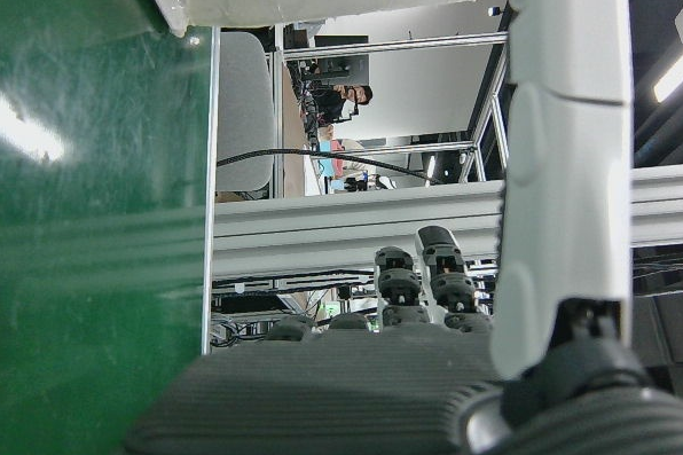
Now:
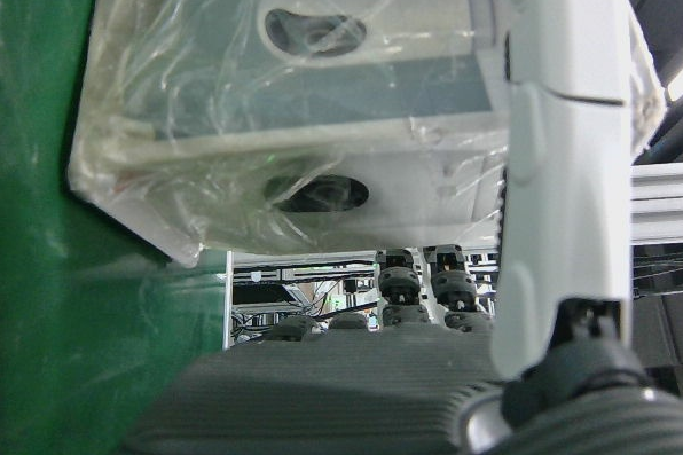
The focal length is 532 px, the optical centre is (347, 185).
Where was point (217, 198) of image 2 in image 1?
moved
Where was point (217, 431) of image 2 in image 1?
on the gripper
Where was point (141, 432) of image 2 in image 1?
on the gripper
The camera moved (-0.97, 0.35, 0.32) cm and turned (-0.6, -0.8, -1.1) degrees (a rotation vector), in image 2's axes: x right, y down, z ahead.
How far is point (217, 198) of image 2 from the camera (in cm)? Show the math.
Match in image 1: it moved, so can't triangulate
Depth by eye: about 15.1 cm
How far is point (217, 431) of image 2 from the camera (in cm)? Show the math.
Match in image 1: it moves with the camera, so can't triangulate
Depth by eye: about 7.0 cm
